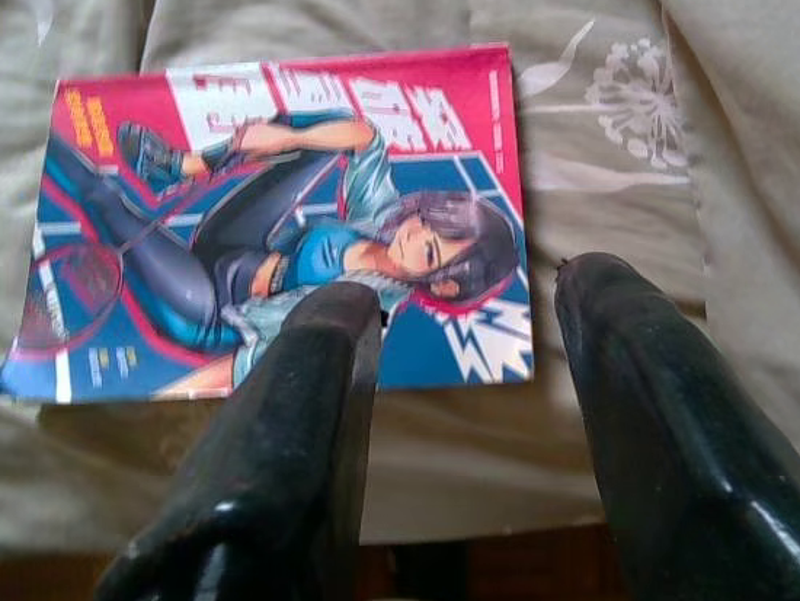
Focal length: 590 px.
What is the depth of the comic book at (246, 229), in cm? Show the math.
Actual size ≈ 20.3 cm
Edges: (32, 243), (521, 212)
Size in pixels = √((521 − 32)² + (243 − 212)²) = 490 px
Depth = focal length × actual size / size in pixels = 590 × 20.3 / 490 = 24.4 cm
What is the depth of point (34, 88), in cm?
26.5
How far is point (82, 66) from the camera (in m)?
0.27
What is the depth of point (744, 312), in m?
0.21
